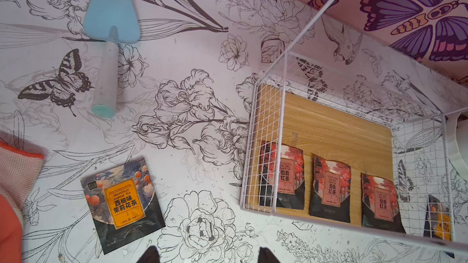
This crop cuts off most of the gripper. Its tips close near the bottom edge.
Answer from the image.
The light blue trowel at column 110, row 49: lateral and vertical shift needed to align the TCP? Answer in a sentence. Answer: In the wrist camera view, aligning the jaws with the light blue trowel at column 110, row 49 takes a move of 13.3 centimeters left and 9.3 centimeters up.
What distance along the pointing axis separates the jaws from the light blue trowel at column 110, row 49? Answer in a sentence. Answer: The forward distance from the fingertips along the approach axis to the light blue trowel at column 110, row 49 is 21.7 centimeters.
